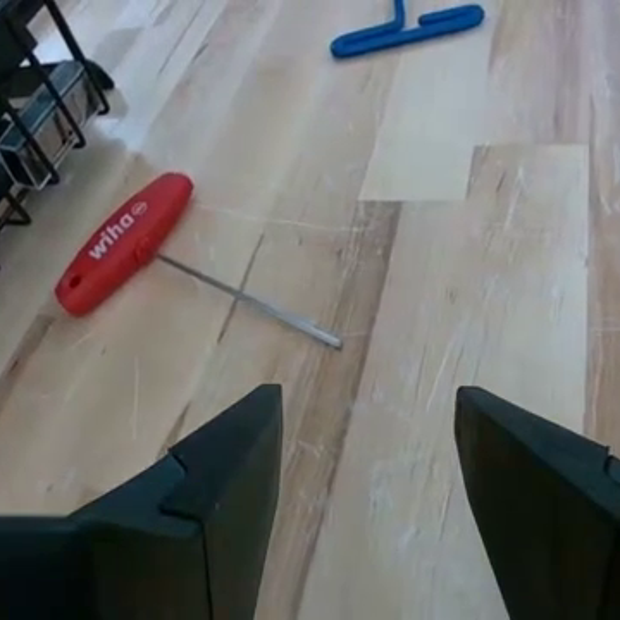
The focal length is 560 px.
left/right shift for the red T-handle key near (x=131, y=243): 8.9 centimeters left
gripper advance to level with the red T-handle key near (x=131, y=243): 13.3 centimeters
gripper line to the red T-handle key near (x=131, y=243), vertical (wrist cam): 0.4 centimeters up
